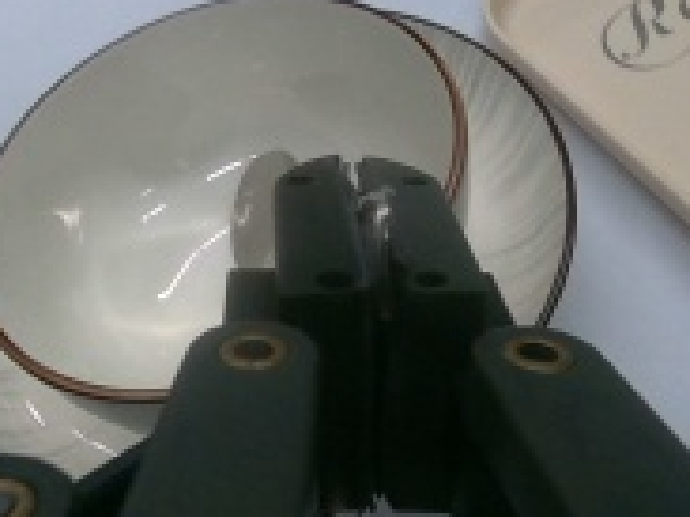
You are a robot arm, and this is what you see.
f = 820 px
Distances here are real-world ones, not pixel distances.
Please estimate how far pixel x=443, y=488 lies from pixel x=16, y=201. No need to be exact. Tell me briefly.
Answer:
The distance separating pixel x=443, y=488 and pixel x=16, y=201 is roughly 148 mm.
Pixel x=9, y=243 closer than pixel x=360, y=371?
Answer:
No.
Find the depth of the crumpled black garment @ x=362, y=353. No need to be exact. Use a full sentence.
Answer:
I don't see any crumpled black garment in this image.
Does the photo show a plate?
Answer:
Yes.
